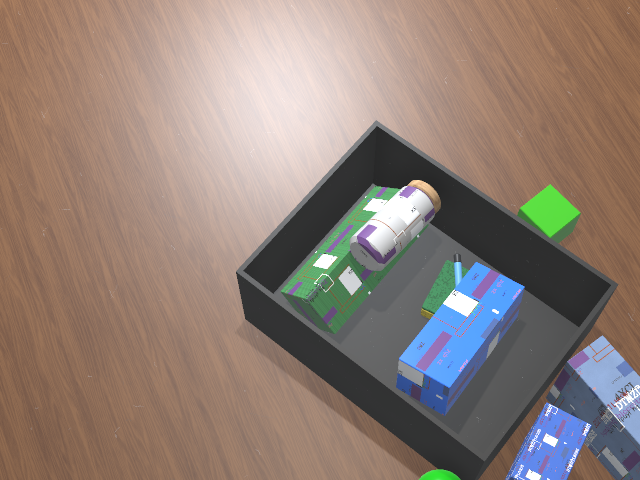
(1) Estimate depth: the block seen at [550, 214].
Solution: The distance from the camera to the block seen at [550, 214] is 1.56 metres.
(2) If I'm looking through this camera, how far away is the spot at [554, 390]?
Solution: The spot at [554, 390] is at a depth of 1.46 metres.
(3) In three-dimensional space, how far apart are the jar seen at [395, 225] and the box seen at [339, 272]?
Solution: The distance of the jar seen at [395, 225] from the box seen at [339, 272] is about 0.11 metres.
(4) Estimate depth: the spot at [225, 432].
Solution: The spot at [225, 432] is at a depth of 1.49 metres.
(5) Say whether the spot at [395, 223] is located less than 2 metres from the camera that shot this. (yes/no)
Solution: yes
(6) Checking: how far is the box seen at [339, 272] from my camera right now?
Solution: From the viewpoint of this photo, the box seen at [339, 272] is 1.49 metres away.
